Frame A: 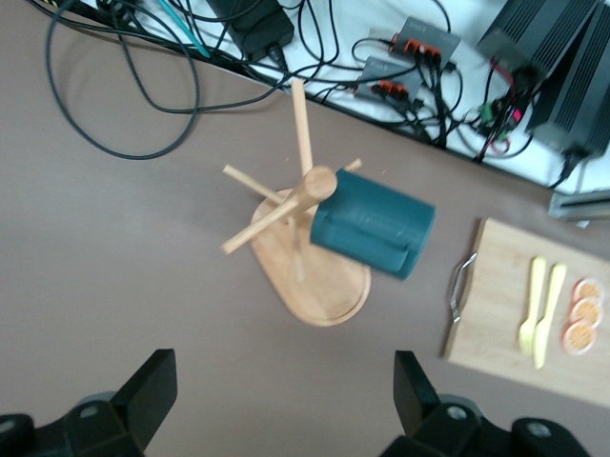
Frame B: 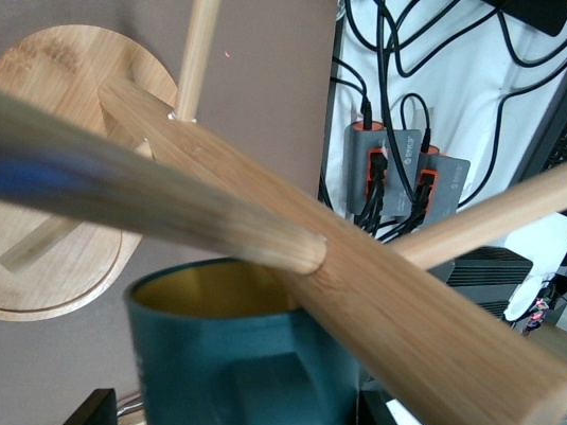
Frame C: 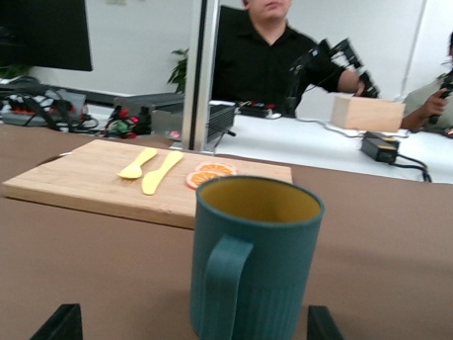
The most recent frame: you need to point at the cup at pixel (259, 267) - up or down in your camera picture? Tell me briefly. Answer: Up from the camera's view.
